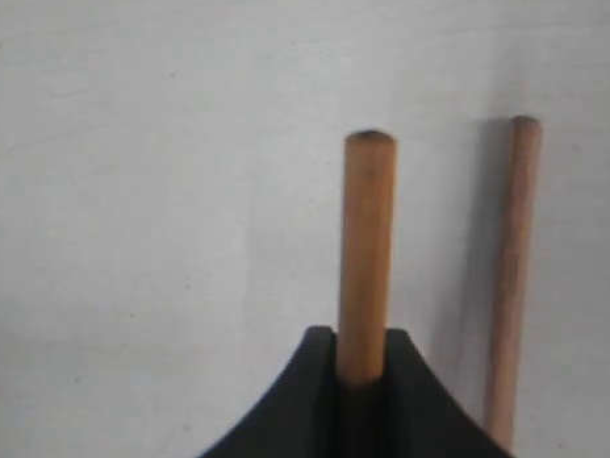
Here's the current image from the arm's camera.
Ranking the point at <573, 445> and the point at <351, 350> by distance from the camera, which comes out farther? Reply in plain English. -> The point at <573, 445>, I'd say.
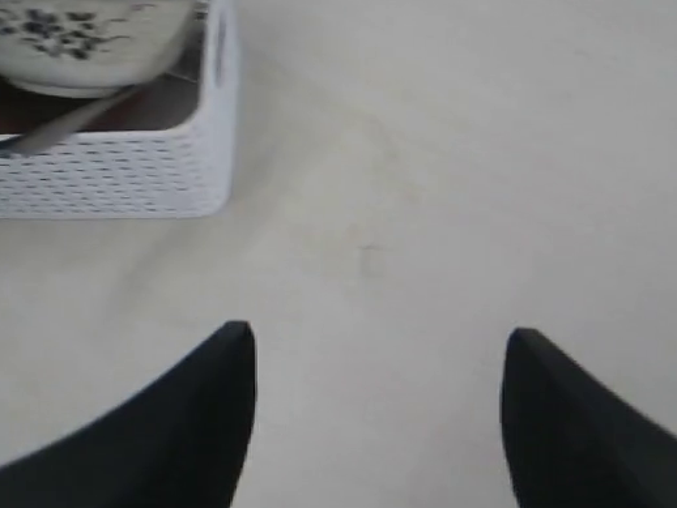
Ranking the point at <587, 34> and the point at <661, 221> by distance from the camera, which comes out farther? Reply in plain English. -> The point at <587, 34>, I'd say.
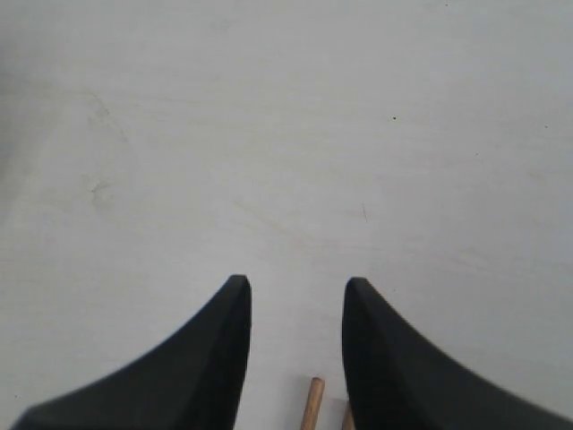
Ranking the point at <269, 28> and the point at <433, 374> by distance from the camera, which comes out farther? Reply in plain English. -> The point at <269, 28>, I'd say.
